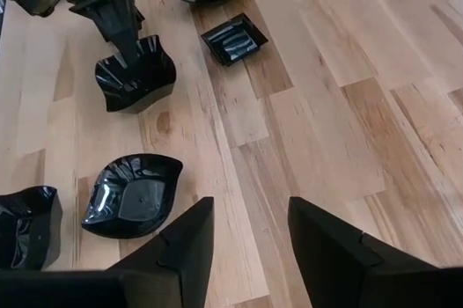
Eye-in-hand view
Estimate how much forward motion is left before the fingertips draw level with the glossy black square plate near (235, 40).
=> Roughly 27.7 centimeters
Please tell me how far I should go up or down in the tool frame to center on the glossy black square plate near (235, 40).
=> Up 6.8 centimeters
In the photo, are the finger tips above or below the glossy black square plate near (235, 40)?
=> Below
